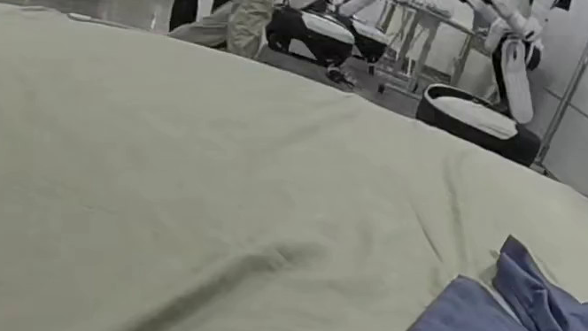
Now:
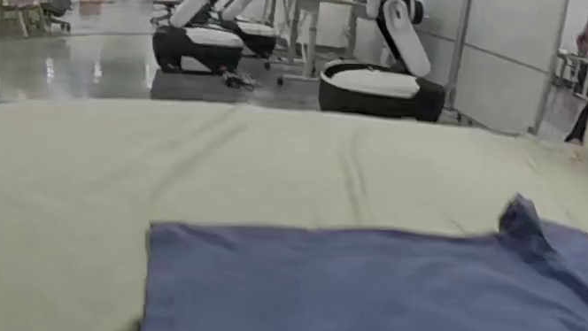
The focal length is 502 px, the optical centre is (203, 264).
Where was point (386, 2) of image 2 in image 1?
[507, 40]
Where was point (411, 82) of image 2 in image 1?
[510, 125]
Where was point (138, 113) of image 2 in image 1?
[260, 72]
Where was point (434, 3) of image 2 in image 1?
[551, 55]
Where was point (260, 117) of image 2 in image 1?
[373, 110]
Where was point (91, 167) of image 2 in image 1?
[208, 109]
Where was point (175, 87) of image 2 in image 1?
[277, 65]
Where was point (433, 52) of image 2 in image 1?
[538, 103]
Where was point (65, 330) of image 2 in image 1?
[170, 249]
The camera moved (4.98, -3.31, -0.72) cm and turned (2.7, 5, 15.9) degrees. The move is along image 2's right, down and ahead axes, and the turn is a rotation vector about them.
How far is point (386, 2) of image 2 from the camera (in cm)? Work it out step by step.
In image 1: (507, 40)
Lens distortion: too large to triangulate
Depth by eye ≈ 246.8 cm
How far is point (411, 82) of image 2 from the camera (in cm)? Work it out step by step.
In image 1: (510, 125)
Lens distortion: too large to triangulate
Depth by eye ≈ 258.8 cm
